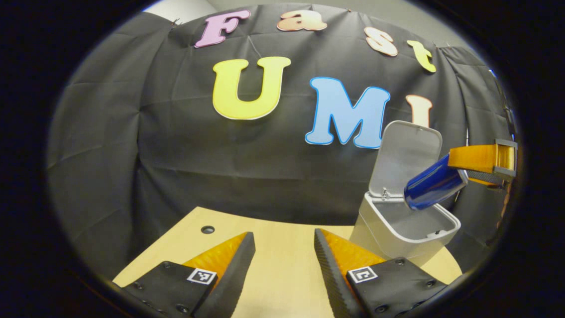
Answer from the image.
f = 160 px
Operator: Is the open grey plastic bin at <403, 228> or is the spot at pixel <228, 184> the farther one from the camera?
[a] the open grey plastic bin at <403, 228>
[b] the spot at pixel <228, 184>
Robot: [b]
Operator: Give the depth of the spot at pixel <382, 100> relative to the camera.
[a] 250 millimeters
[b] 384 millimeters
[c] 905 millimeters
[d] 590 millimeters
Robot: [d]
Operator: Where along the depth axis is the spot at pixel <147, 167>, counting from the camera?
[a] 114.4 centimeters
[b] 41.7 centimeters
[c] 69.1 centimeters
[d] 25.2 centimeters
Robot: [c]
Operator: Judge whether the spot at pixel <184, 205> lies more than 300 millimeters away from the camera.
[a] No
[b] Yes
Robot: [b]
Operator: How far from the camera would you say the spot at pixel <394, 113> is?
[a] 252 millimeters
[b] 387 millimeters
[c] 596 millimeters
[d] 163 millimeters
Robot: [c]
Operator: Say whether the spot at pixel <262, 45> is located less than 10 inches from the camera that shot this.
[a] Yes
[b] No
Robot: [b]
